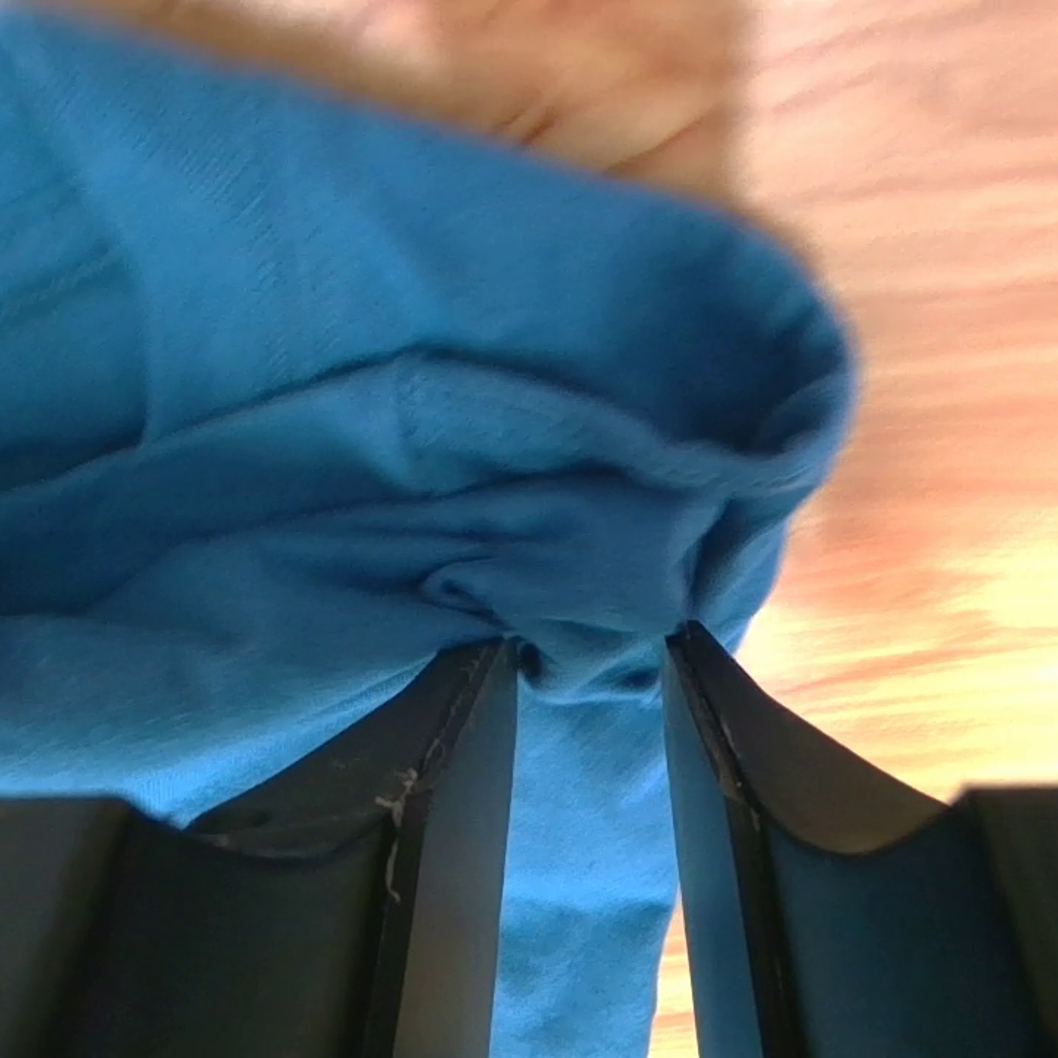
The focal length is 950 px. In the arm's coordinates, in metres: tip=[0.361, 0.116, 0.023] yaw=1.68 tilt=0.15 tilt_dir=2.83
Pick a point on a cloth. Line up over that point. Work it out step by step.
Cloth: pixel (212, 394)
Spot straight below the gripper: (590, 635)
Gap right in the picture ~ -0.047 m
Gap up in the picture ~ 0.044 m
Picture right, in the arm's axes = (cos(yaw), sin(yaw)) = (cos(1.68), sin(1.68)) = (-0.109, 0.994)
Picture up, in the arm's axes = (-sin(yaw), cos(yaw)) = (-0.994, -0.109)
Move = gap right * picture right + gap up * picture up = -0.047 * (-0.109, 0.994) + 0.044 * (-0.994, -0.109) = (-0.039, -0.052) m
Target = tip + move = (0.361, 0.116) + (-0.039, -0.052) = (0.322, 0.064) m
Length of the move = sqrt((-0.039)**2 + (-0.052)**2) = 0.065 m
Already lined up (within 0.02 m)? 0.065 >= 0.02, so no
